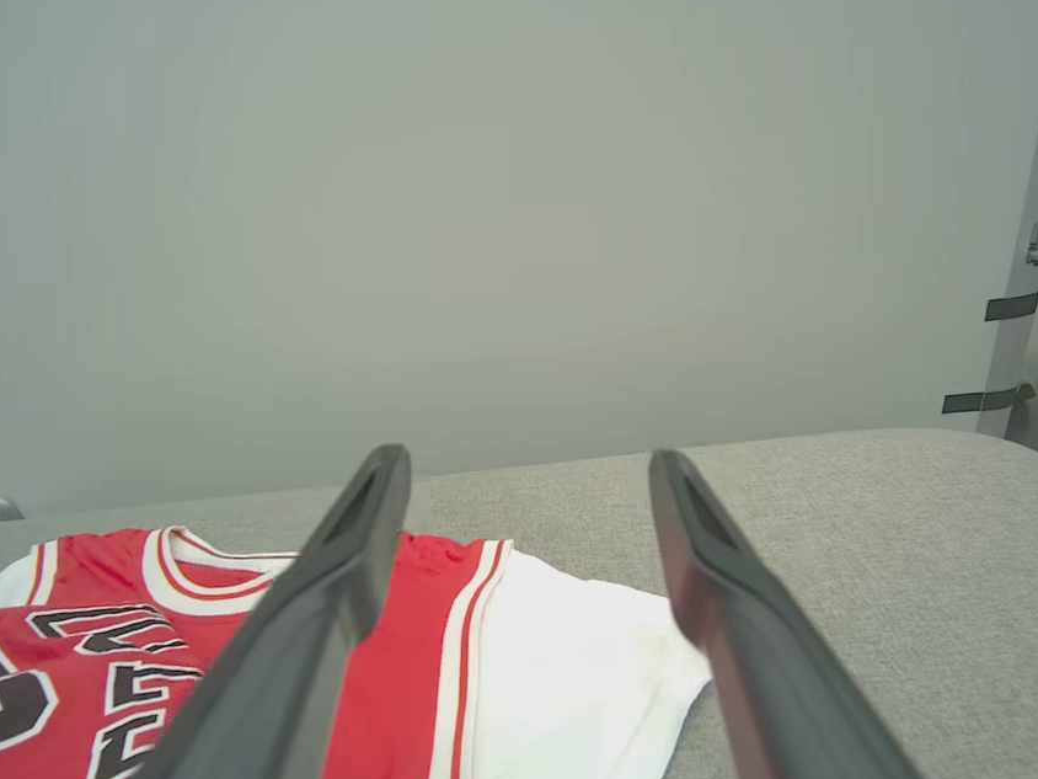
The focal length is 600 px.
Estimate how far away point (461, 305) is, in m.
0.59
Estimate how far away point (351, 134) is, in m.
0.53
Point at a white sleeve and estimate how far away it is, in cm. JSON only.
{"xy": [593, 671], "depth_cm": 25.4}
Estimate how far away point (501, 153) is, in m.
0.52
